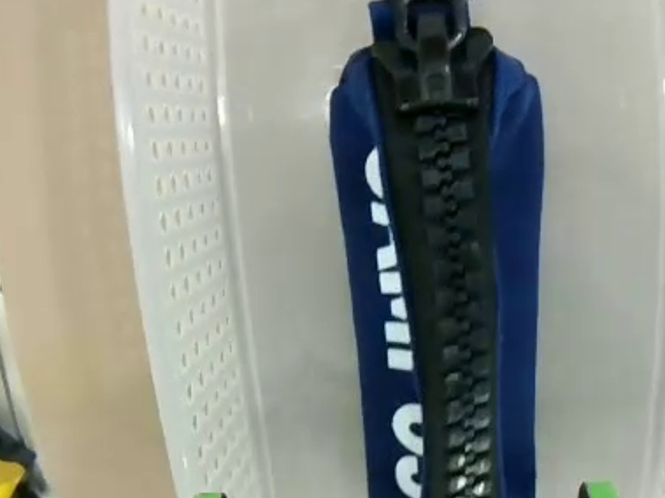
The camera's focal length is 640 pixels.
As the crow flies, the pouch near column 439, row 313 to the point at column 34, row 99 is 21 centimeters.
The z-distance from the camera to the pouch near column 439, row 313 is 17 centimeters.
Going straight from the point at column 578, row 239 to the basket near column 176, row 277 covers 16 centimeters.
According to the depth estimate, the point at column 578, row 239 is 25 centimeters from the camera.
